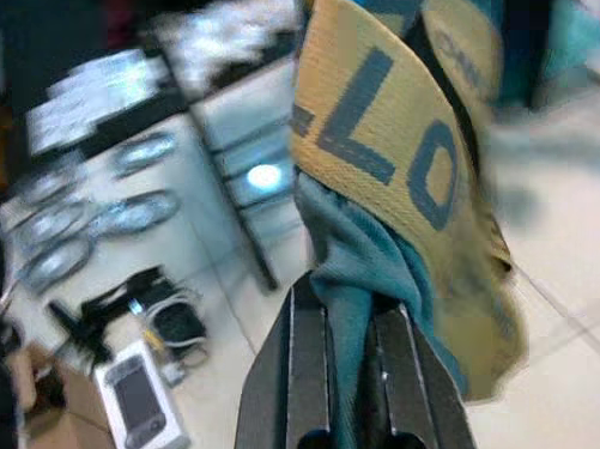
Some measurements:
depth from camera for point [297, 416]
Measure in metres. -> 0.067m
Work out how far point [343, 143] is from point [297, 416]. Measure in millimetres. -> 45mm
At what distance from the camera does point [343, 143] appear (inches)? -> 3.3in
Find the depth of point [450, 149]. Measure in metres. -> 0.103m
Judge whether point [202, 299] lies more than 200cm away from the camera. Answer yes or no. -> no
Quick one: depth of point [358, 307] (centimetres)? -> 8.0cm
